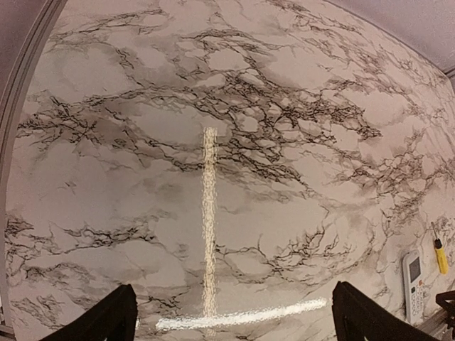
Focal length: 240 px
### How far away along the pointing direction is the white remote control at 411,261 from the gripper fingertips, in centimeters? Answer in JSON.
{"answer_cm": 16}

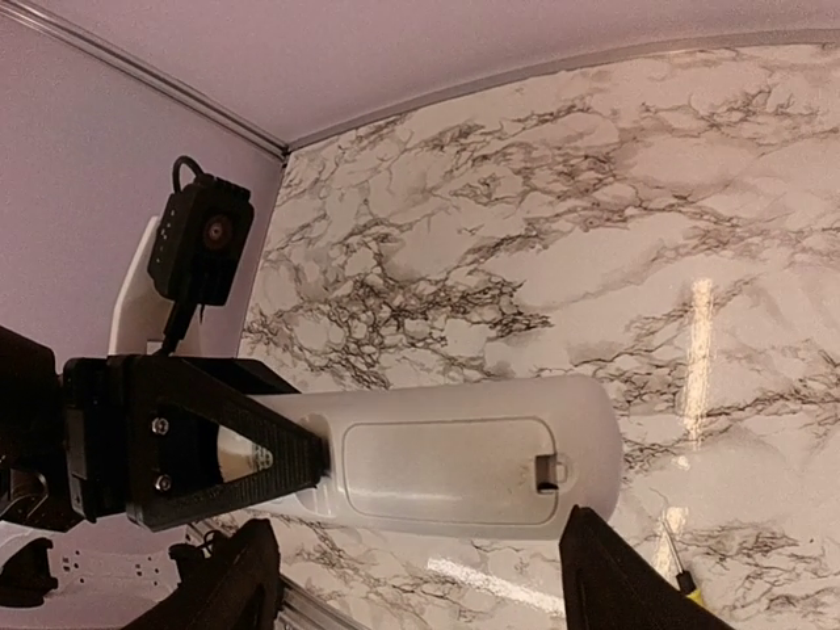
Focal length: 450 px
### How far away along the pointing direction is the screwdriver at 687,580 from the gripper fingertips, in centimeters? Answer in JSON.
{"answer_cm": 8}

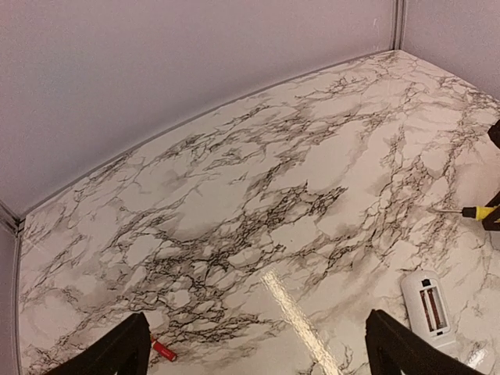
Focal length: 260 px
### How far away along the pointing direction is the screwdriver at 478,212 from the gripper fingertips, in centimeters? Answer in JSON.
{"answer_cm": 15}

